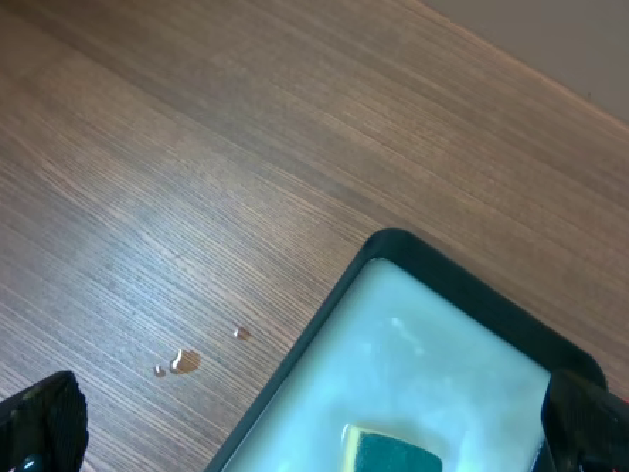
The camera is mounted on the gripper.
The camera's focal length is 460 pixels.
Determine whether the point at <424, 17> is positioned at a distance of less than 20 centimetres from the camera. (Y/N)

N.

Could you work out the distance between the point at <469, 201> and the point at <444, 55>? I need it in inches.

6.5 inches.

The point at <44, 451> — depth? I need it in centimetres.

8.3 centimetres.

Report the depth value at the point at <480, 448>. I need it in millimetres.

306 millimetres.

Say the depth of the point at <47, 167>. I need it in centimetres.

34.7 centimetres.

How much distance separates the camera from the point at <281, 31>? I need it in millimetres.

440 millimetres.

